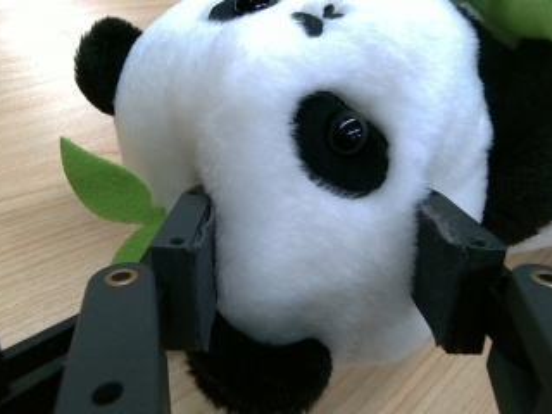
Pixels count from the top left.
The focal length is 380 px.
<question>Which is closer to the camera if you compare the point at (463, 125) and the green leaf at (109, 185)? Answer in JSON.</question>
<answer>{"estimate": "point at (463, 125)"}</answer>
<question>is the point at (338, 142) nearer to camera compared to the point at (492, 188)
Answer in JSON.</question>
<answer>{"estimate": true}</answer>
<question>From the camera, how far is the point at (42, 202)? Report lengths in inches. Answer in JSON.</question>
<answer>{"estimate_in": 6.1}</answer>
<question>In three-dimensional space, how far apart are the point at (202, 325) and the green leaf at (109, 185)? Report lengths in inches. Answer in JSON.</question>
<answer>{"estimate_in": 2.6}</answer>
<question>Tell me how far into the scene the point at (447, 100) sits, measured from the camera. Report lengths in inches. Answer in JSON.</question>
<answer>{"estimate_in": 3.1}</answer>
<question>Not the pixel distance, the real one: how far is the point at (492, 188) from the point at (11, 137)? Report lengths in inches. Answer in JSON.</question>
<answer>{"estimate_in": 7.7}</answer>
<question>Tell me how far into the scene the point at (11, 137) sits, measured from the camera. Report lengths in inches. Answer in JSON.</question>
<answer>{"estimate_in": 6.7}</answer>
